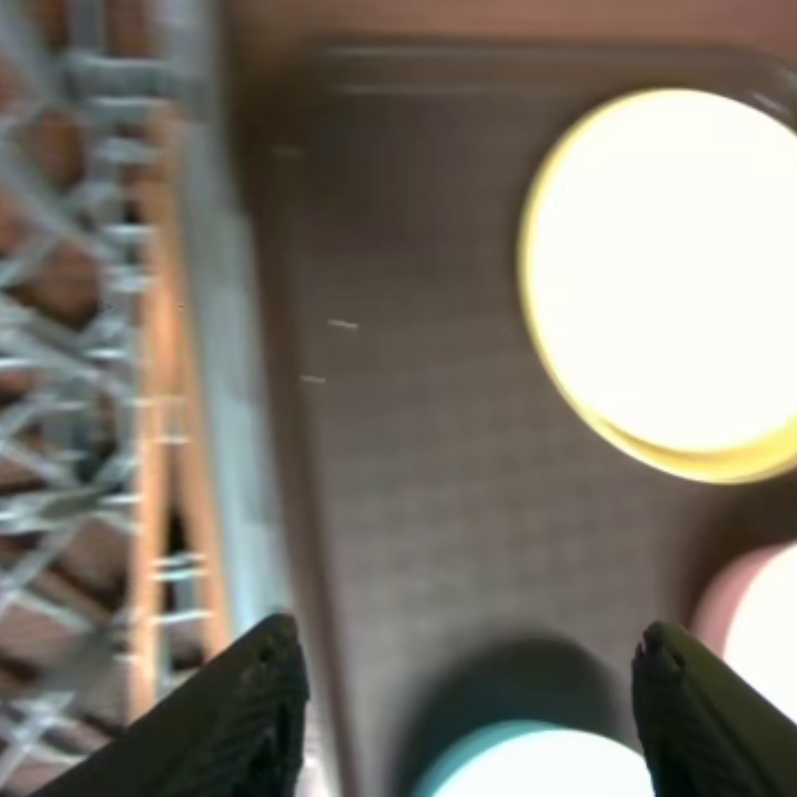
Q1. After going 0.2 m forward, am I still short of the yellow plate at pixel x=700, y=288? True or false?
A1. true

Q2. To grab the yellow plate, do I steer left or right? Use a full sentence.
A2. With the gripper as reference, the yellow plate sits to the right.

